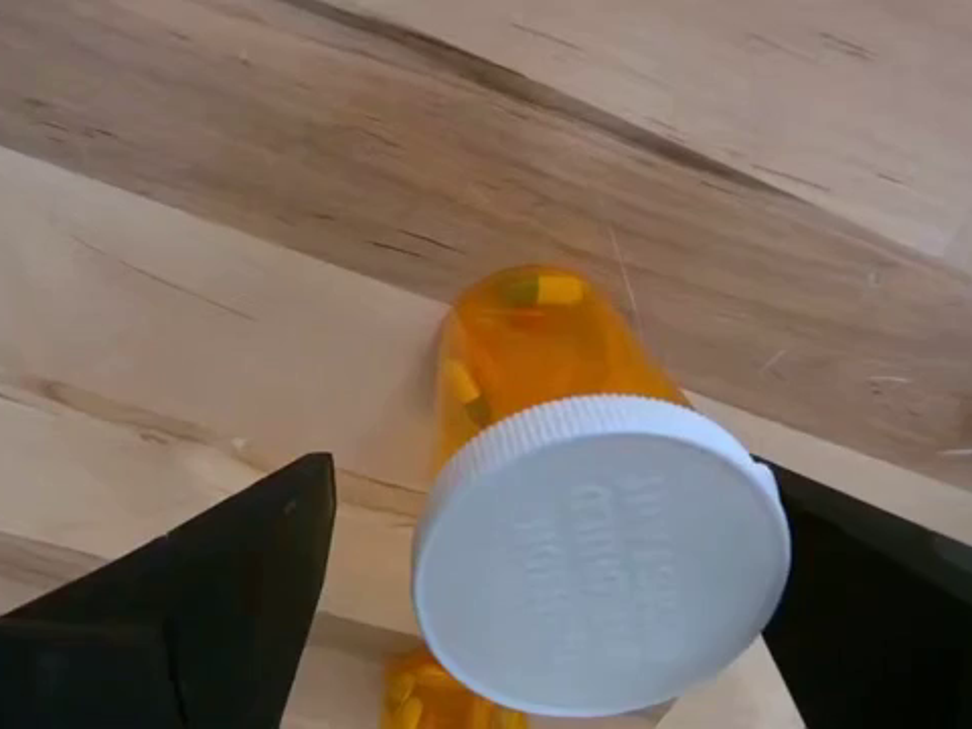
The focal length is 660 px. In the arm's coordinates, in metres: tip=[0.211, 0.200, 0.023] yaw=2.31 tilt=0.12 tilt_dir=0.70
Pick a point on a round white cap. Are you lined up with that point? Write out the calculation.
Round white cap: pixel (600, 547)
Going straight down, the gripper lands at: (538, 478)
Offset right in the image ≈ 0.004 m
Offset up in the image ≈ 0.014 m, ignoring height (the point only appears below the landing spot because of the viewpoint)
Image right, in the arm's axes = (cos(yaw), sin(yaw)) = (cos(2.31), sin(2.31)) = (-0.674, 0.739)
Image up, in the arm's axes = (-sin(yaw), cos(yaw)) = (-0.739, -0.674)
Move = offset right * image right + offset up * image up = 0.004 * (-0.674, 0.739) + 0.014 * (-0.739, -0.674) = (-0.013, -0.006) m
Goal = tip + move = (0.211, 0.200) + (-0.013, -0.006) = (0.198, 0.194) m
Distance to move = sqrt((-0.013)^2 + (-0.006)^2) = 0.014 m
Lined up (within 0.02 m)? 0.014 < 0.02, so yes
